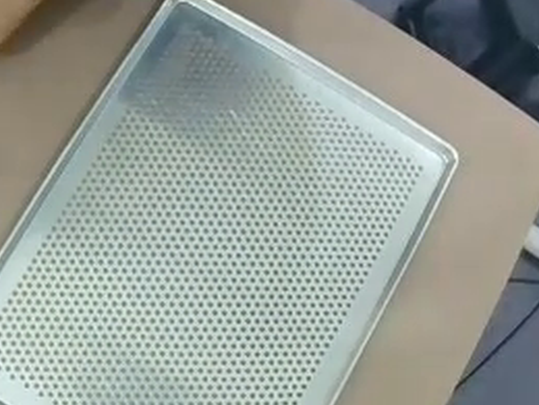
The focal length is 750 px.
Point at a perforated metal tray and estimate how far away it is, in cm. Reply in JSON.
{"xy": [173, 314], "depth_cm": 63.0}
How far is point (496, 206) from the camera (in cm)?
66.8
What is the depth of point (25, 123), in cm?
64.2
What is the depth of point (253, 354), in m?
0.63
